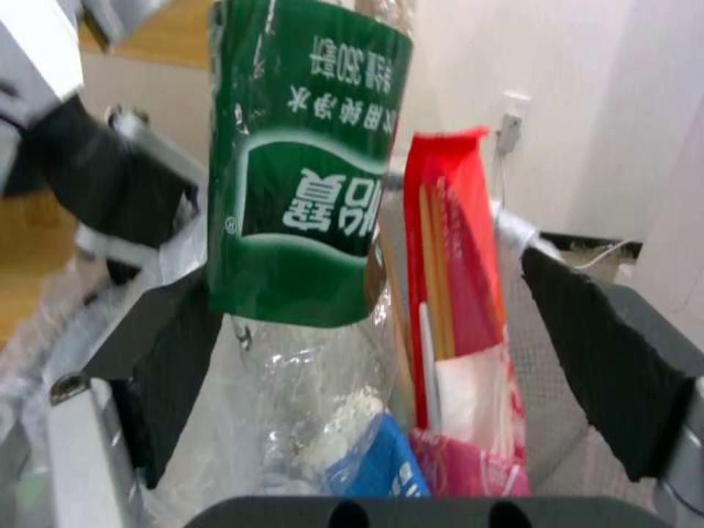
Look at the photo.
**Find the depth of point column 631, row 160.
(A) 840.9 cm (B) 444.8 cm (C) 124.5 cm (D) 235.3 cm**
(C) 124.5 cm

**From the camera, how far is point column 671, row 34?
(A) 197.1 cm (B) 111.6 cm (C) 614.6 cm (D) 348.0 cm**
(B) 111.6 cm

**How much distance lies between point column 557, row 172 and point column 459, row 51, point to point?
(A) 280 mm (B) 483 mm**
(B) 483 mm

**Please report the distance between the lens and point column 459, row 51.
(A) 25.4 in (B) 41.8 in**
(B) 41.8 in

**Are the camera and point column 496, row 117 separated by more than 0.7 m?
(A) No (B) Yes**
(B) Yes

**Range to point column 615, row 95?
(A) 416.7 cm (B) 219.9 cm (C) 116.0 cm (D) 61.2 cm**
(C) 116.0 cm

